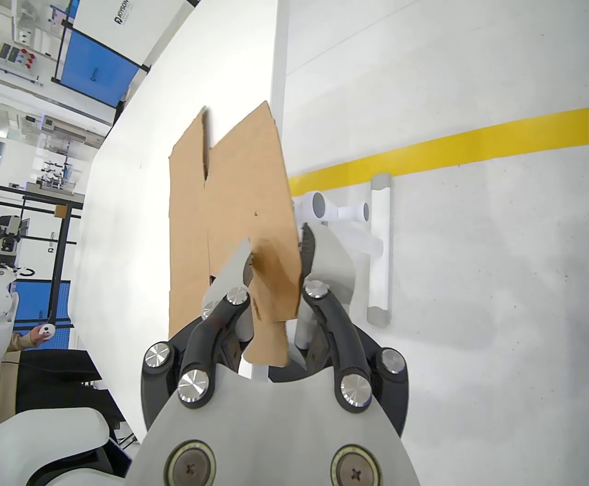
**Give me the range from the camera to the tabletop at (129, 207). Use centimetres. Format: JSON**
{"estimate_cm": 37.3}

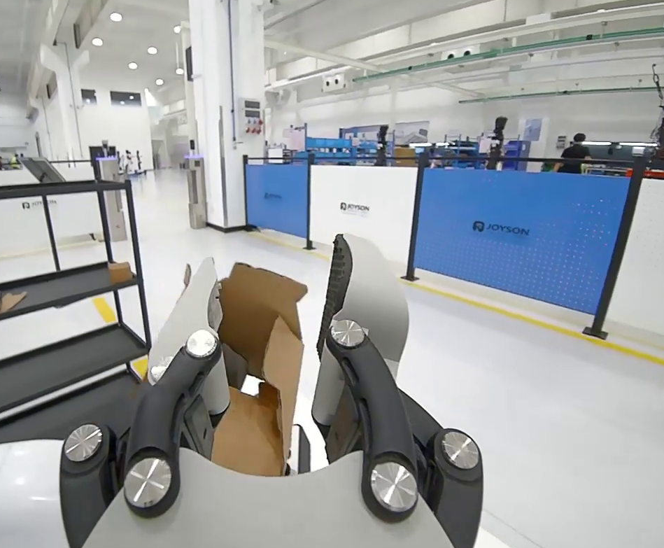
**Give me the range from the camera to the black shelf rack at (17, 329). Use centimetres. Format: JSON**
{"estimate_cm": 195.0}

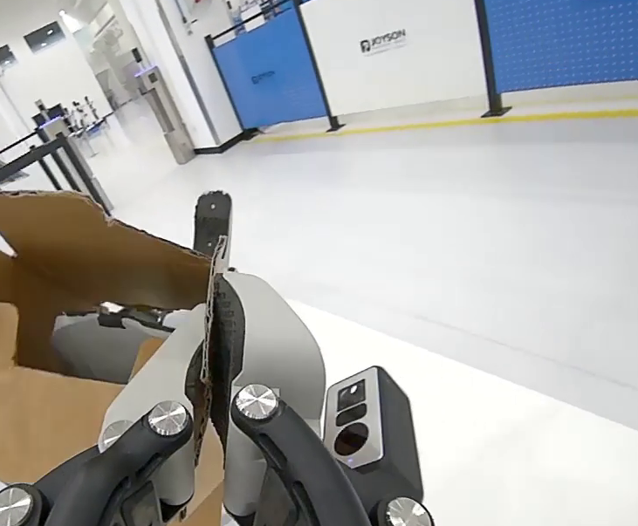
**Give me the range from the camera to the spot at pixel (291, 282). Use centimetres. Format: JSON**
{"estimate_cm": 213.6}

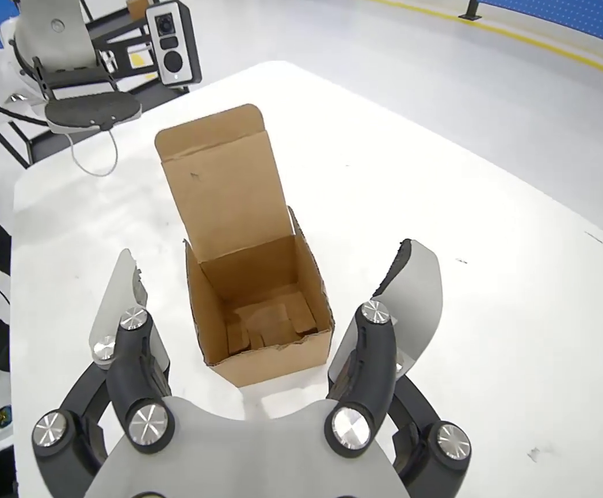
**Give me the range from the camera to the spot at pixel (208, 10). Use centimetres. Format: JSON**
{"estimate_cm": 300.4}

